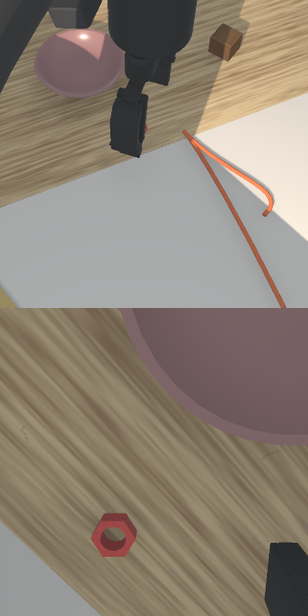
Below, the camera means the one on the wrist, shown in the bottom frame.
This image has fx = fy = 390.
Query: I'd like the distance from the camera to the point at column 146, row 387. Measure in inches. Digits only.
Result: 4.8
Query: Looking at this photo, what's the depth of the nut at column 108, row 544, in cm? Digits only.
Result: 13.3
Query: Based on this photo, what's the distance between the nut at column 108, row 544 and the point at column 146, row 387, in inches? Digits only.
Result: 2.1
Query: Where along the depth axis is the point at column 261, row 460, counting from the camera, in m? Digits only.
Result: 0.127
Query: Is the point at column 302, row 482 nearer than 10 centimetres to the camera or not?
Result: No.
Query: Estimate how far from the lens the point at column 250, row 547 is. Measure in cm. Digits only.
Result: 13.6
